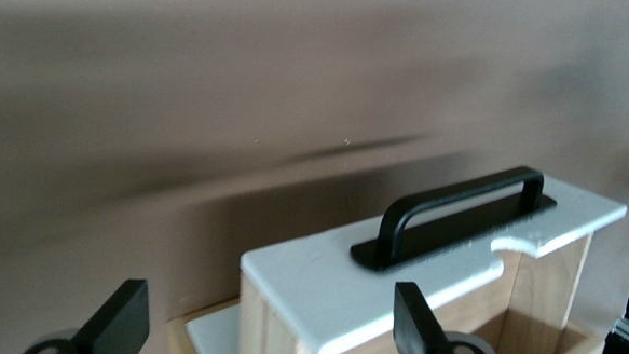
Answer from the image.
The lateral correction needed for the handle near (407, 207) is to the right.
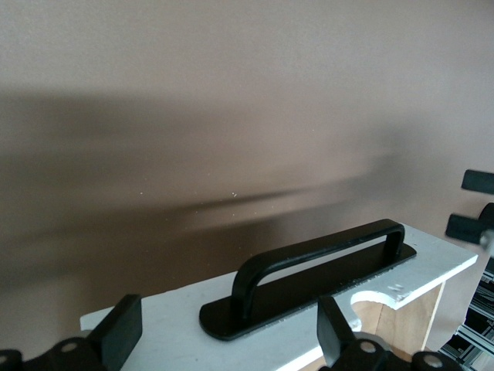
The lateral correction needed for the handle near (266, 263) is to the right.
